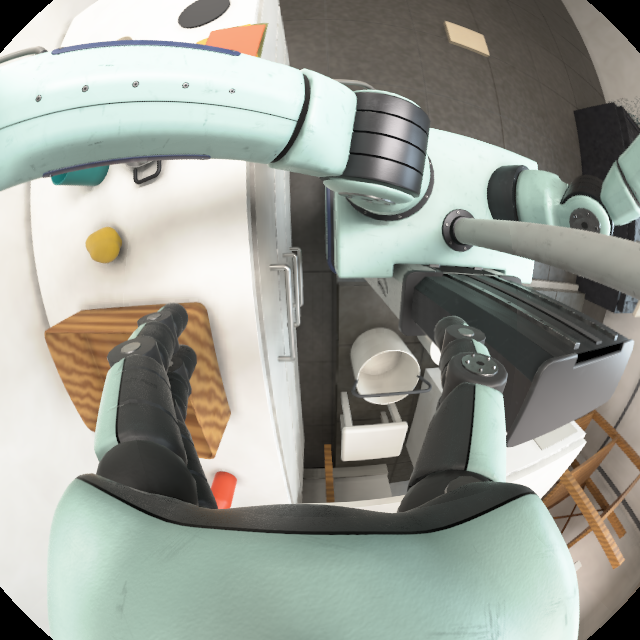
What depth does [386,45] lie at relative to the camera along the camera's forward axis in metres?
0.857

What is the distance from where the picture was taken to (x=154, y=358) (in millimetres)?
82

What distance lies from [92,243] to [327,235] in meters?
0.934

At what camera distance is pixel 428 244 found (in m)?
0.450

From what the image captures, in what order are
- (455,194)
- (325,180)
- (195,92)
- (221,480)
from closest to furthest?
(195,92), (325,180), (455,194), (221,480)

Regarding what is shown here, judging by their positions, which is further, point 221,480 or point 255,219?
point 221,480

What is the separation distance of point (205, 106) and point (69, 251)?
742 millimetres

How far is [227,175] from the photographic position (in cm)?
42.0

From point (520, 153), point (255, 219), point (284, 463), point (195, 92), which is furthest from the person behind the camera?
point (520, 153)

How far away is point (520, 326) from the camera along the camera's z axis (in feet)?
0.647

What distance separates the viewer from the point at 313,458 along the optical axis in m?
2.032

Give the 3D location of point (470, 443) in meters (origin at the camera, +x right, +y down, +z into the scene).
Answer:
(0.040, 0.033, 0.053)

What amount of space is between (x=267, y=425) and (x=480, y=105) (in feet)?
7.050

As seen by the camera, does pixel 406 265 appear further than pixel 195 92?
Yes

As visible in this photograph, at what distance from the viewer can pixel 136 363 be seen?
6.9 centimetres

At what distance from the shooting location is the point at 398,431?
1.213m

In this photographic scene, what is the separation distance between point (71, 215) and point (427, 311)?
90.6 centimetres

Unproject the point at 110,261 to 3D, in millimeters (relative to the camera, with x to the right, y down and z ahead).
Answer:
(-496, -139, 438)

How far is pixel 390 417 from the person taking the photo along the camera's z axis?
165.1 centimetres

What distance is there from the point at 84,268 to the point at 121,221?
0.205 meters

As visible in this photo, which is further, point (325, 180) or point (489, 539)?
point (325, 180)

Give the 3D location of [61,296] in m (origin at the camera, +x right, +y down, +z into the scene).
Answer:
(-0.824, -0.075, 0.493)

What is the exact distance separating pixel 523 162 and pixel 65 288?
1.298 meters
